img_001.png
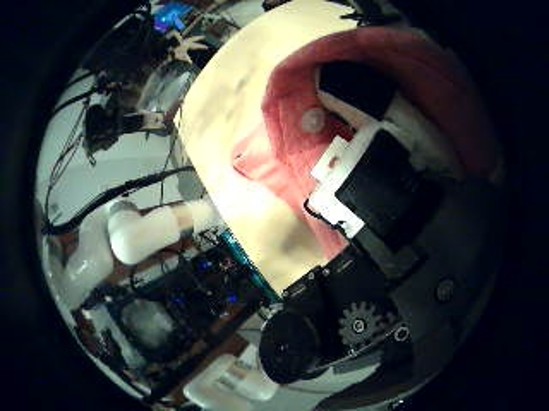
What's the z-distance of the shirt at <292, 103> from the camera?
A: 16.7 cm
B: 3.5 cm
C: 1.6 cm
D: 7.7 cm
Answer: A: 16.7 cm
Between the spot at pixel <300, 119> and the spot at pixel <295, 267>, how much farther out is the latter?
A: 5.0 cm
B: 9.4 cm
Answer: B: 9.4 cm
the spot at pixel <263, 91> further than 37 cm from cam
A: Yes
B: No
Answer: B: No
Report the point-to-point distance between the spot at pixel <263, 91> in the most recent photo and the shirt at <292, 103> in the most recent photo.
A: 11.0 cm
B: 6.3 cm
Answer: A: 11.0 cm
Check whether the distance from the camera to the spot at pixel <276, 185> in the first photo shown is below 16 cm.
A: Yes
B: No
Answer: B: No
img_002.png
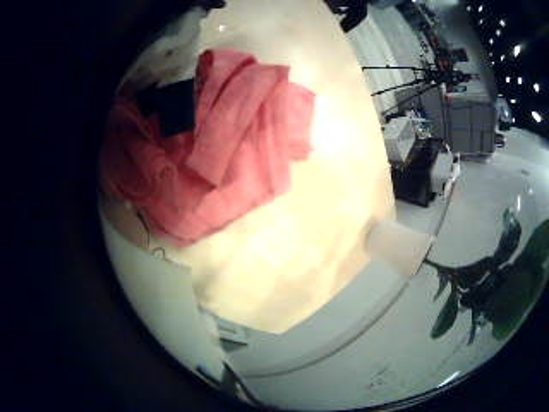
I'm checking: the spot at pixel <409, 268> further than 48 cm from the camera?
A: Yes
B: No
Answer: B: No
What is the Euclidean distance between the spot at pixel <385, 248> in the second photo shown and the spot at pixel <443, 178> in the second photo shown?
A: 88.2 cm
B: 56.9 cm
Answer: A: 88.2 cm
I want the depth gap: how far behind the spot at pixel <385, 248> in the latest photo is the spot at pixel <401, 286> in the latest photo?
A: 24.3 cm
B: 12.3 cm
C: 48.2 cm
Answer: A: 24.3 cm
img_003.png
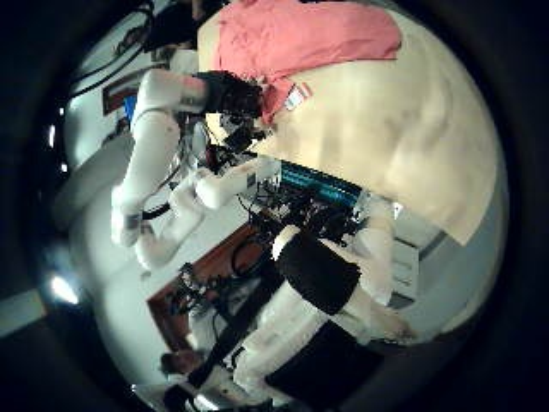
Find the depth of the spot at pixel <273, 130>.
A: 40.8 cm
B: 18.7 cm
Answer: A: 40.8 cm
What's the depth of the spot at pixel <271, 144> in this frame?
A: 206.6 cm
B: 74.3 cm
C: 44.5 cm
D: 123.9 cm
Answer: C: 44.5 cm
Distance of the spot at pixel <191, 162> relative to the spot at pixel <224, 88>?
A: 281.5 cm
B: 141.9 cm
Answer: B: 141.9 cm
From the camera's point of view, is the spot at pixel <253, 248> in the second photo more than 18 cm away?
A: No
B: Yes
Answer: B: Yes
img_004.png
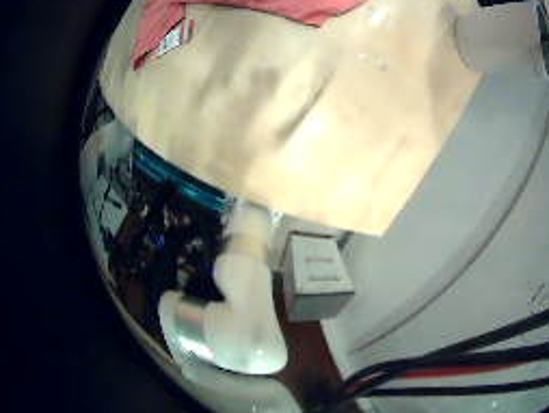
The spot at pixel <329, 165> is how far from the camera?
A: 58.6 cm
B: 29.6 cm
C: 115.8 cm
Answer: B: 29.6 cm
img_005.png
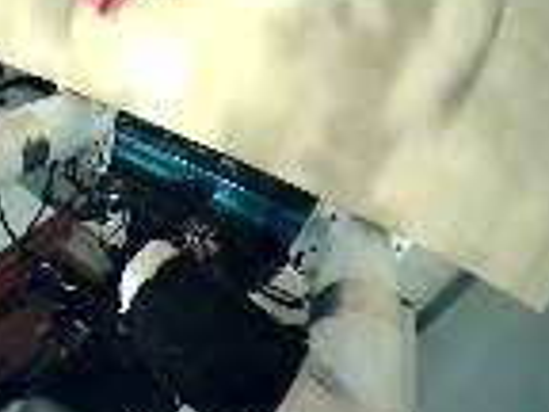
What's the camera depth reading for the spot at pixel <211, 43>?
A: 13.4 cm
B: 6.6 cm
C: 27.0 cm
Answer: C: 27.0 cm
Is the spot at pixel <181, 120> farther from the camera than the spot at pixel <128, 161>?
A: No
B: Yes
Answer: A: No
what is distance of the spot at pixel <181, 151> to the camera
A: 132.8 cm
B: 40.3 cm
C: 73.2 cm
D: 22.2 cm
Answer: B: 40.3 cm
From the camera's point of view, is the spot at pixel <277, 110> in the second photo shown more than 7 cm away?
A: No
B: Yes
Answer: B: Yes
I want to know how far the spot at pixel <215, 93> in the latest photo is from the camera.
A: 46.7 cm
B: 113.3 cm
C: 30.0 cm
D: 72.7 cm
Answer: C: 30.0 cm
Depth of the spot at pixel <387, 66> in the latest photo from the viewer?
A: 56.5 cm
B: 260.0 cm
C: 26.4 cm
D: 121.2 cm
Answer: C: 26.4 cm
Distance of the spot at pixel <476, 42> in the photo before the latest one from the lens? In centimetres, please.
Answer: 2.1 cm.
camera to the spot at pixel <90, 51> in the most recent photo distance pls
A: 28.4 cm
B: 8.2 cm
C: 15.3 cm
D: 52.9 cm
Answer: A: 28.4 cm
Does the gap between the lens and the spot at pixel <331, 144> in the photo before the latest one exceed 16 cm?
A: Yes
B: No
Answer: A: Yes
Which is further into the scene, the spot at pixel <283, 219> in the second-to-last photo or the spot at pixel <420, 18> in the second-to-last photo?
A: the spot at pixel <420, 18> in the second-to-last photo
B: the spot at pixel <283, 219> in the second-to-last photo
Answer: B: the spot at pixel <283, 219> in the second-to-last photo
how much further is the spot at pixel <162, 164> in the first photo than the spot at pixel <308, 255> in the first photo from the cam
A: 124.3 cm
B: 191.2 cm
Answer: A: 124.3 cm
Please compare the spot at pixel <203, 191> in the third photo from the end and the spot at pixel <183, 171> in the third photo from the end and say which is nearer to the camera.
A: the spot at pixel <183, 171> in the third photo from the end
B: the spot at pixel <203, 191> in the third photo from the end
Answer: B: the spot at pixel <203, 191> in the third photo from the end
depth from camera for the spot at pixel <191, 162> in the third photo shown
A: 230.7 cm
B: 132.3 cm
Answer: B: 132.3 cm
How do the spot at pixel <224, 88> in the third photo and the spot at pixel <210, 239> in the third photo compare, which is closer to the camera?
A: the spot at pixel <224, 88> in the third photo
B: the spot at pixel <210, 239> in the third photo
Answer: A: the spot at pixel <224, 88> in the third photo
